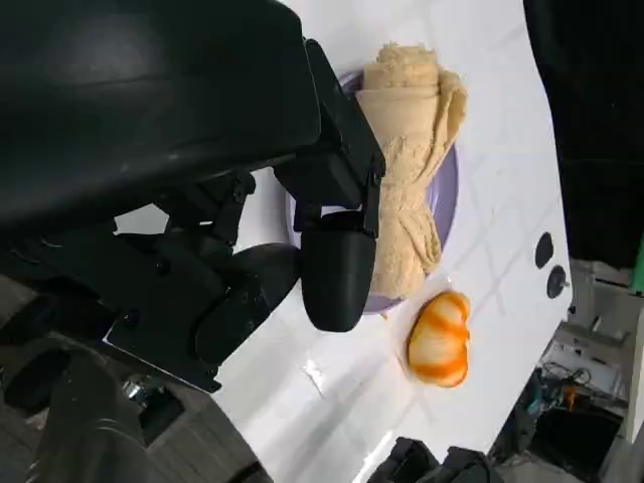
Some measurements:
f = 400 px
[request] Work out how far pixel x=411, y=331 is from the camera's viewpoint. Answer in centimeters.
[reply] around 41 centimeters
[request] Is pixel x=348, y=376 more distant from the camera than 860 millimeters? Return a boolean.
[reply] false
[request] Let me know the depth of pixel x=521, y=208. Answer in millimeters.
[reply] around 518 millimeters
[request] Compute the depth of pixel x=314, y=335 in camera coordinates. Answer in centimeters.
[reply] around 33 centimeters
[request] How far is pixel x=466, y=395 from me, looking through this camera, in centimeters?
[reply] around 51 centimeters
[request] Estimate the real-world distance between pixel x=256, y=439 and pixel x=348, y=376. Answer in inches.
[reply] around 4 inches
